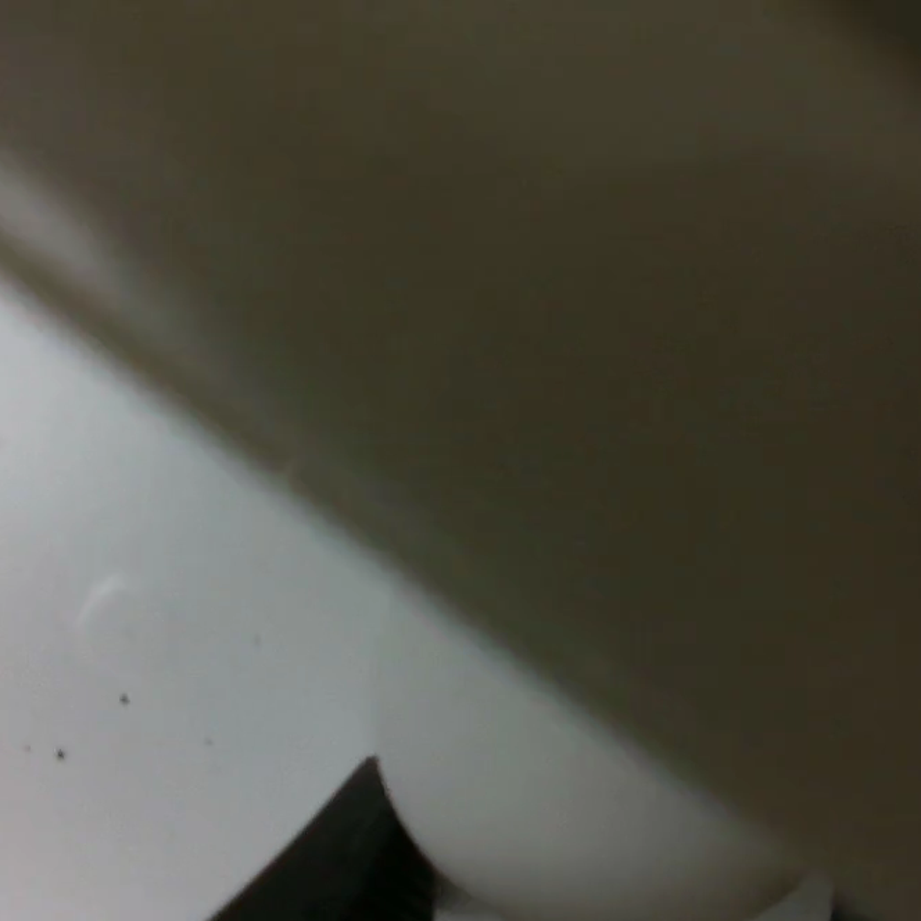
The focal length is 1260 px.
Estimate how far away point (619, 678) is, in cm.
11.6
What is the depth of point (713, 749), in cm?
11.8
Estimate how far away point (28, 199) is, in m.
0.117
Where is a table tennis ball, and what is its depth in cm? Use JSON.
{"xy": [591, 848], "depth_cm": 10.4}
